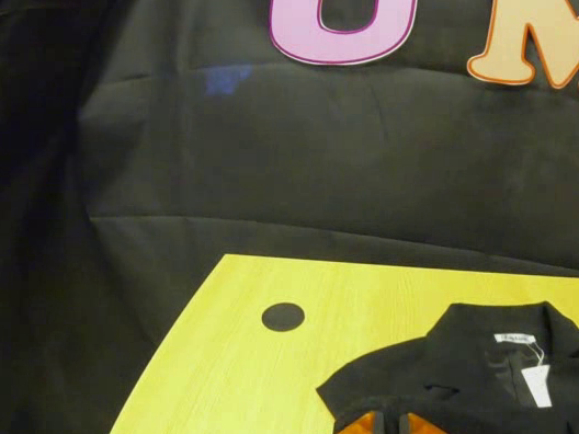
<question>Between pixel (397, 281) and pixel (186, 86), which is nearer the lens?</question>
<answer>pixel (397, 281)</answer>
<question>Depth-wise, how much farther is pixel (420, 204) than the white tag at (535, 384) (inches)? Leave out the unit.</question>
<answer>13</answer>
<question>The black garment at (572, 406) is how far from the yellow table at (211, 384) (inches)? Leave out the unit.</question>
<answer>14</answer>
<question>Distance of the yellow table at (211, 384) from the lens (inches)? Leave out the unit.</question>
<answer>12</answer>
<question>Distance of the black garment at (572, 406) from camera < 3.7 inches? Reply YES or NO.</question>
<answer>NO.</answer>
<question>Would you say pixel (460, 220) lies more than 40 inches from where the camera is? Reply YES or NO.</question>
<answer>NO.</answer>
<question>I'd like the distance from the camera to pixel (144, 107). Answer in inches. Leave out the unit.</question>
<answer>25</answer>
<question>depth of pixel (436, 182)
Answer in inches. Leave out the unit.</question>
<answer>21</answer>
